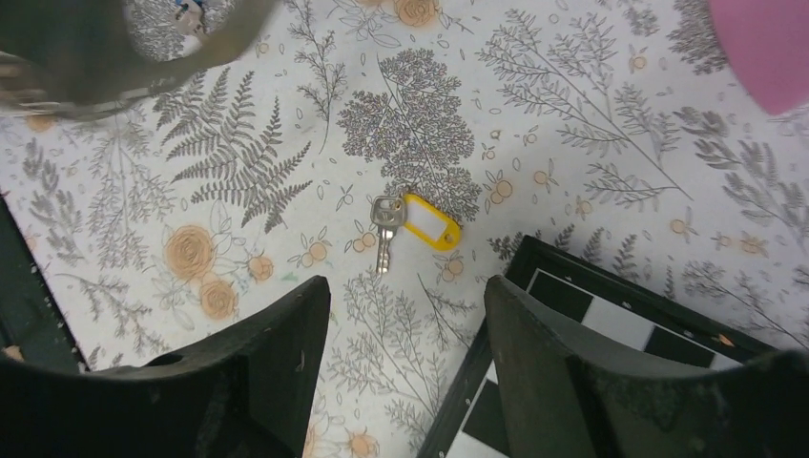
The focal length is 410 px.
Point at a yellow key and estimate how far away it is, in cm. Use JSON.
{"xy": [430, 224], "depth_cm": 27.3}
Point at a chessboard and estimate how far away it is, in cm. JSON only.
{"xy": [622, 310], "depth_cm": 23.6}
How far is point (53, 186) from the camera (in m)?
0.321
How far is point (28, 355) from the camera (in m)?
0.314
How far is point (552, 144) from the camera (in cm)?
26.8
